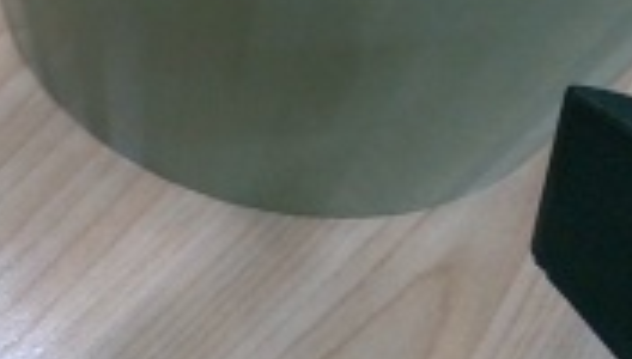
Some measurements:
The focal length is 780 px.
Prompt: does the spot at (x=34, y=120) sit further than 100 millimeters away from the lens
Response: yes

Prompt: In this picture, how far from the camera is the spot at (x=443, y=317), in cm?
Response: 17.3 centimeters.

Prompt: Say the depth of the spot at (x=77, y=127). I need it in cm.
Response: That's 17.6 centimeters.

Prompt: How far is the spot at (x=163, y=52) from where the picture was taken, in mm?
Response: 133 millimeters from the camera.

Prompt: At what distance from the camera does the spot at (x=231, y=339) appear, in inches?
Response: That's 6.3 inches.

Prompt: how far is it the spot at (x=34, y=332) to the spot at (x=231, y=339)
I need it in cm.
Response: Straight line: 4.0 centimeters.

